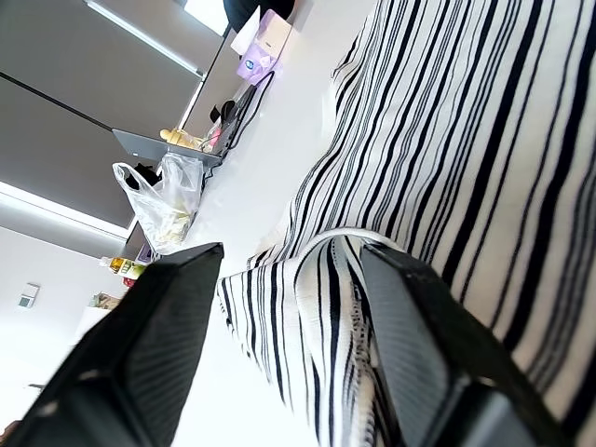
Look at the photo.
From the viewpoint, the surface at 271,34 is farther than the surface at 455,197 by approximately 19.5 in.
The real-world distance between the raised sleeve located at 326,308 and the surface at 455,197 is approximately 2.7 in.
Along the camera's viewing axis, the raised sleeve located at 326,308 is 4.9 in out.
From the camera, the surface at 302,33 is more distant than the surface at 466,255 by 17.4 in.
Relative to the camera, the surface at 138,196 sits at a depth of 26.7 in.
